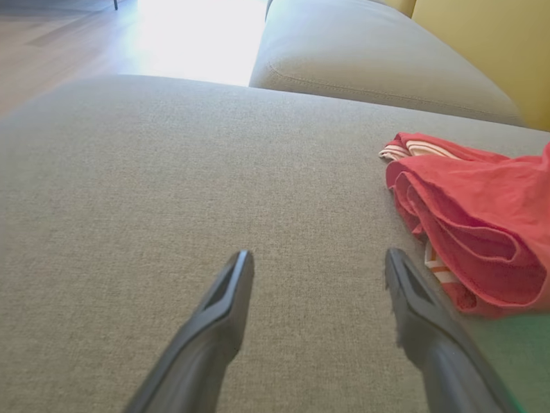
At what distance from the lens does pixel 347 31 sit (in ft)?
2.82

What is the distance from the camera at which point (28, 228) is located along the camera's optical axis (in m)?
0.22

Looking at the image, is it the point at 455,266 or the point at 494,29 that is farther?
the point at 494,29

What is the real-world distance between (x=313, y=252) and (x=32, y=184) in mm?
201

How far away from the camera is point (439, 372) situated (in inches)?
2.49

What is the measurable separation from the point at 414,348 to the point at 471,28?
1.19m

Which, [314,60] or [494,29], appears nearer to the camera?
[314,60]

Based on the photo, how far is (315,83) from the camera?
622mm

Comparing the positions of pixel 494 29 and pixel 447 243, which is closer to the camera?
pixel 447 243

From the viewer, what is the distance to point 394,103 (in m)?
0.63

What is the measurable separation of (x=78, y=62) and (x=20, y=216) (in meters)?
1.51

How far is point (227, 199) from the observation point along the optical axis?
0.25 meters

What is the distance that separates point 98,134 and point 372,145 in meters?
0.25

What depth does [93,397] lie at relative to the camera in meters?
0.15

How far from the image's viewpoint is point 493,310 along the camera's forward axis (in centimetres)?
18.2

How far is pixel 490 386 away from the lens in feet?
0.18

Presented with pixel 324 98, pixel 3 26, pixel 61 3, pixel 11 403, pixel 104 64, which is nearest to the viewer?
pixel 11 403

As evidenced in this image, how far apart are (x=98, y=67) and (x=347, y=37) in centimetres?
109.8

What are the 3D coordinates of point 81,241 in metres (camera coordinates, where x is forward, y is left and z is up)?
(0.213, 0.114, -0.021)

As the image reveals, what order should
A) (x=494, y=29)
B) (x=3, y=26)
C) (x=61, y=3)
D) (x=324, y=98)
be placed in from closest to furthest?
(x=324, y=98) < (x=494, y=29) < (x=3, y=26) < (x=61, y=3)

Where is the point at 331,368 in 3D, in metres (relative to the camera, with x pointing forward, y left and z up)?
(0.164, -0.028, -0.082)

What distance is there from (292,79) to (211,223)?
47.2 centimetres

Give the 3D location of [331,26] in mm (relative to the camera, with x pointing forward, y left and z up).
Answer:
(873, -144, 456)
